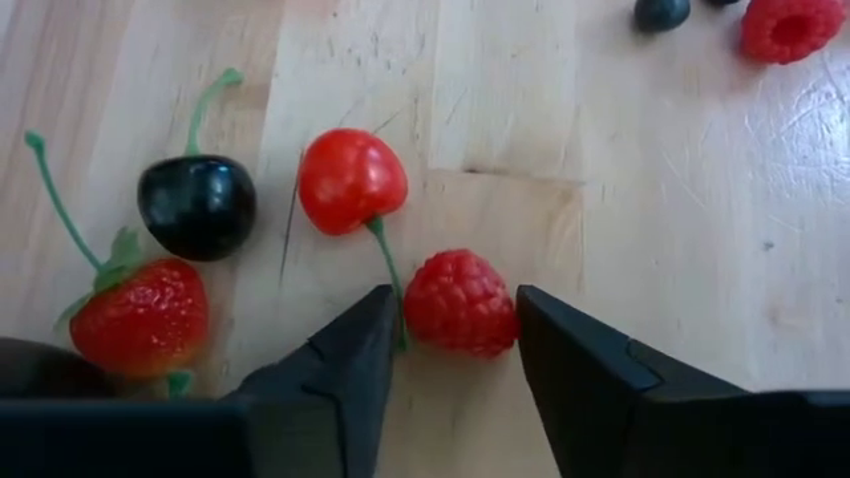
Input: Does the TCP fall short of the green stem after 2.1 cm along its heading? Return a boolean.
Output: False
Input: Which is the shorter reach from the fingertips, the glossy black cherry or the red bumpy raspberry?
Output: The red bumpy raspberry.
Input: left/right distance from the fingertips to the green stem
Output: Left 2.1 cm.
Input: To aim straight at the green stem, how far up or down in the gripper's own frame should the gripper travel?
Output: Up 1.3 cm.
